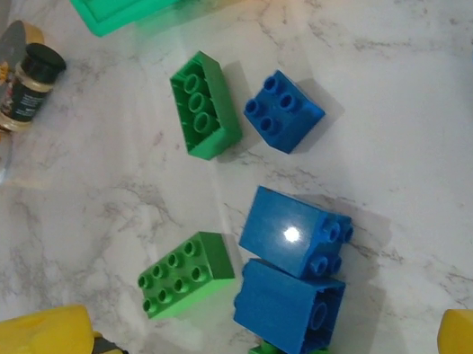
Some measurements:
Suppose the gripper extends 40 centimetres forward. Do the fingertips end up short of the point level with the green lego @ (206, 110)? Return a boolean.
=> false
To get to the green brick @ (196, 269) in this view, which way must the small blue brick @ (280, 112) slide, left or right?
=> left
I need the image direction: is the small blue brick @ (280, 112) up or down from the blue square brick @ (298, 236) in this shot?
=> up
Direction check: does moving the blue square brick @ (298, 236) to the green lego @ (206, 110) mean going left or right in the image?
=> left
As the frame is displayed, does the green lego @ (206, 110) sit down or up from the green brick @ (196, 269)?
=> up
